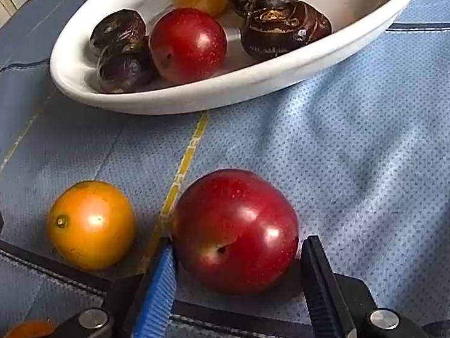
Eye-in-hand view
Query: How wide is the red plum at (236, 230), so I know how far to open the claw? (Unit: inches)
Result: 1.6 in.
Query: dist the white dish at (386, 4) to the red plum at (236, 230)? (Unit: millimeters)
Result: 111 mm.
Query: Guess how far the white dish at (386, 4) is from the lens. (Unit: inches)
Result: 5.6 in.
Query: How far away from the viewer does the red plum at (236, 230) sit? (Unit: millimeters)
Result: 108 mm.
